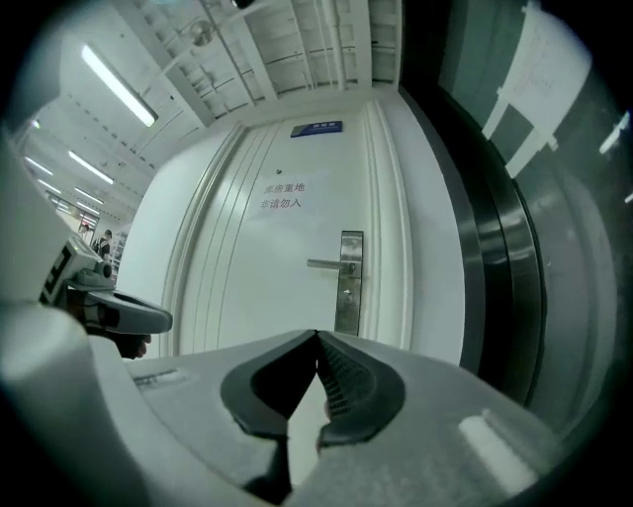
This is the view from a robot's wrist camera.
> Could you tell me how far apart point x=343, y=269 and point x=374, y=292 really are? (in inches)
4.4
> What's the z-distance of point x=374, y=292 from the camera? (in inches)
15.5
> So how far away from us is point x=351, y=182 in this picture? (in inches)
21.5
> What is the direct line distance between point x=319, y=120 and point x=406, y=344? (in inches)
44.3
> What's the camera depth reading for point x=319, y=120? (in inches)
28.6
